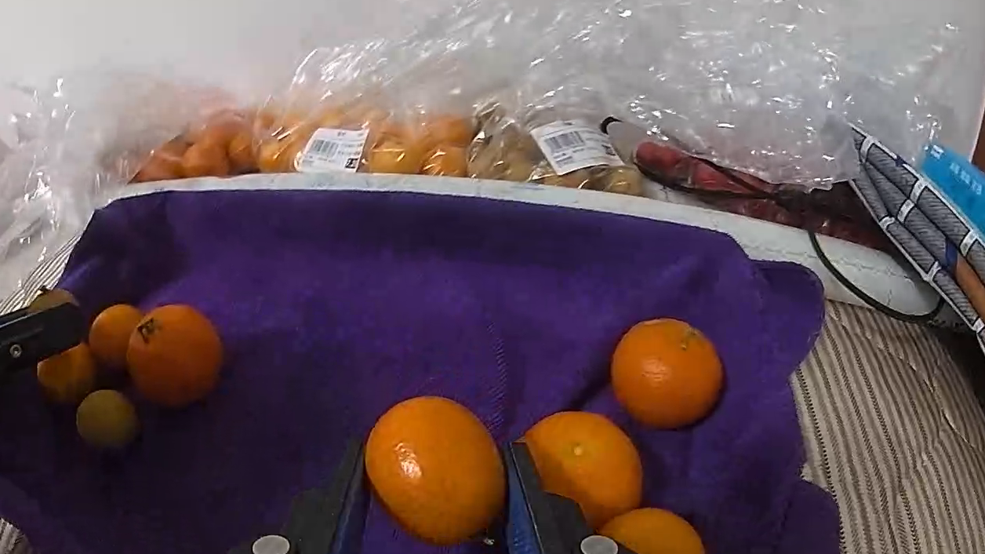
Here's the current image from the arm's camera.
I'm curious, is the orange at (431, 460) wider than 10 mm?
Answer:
Yes
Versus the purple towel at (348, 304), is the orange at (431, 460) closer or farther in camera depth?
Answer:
Closer
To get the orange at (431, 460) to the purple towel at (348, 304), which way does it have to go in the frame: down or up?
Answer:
Up
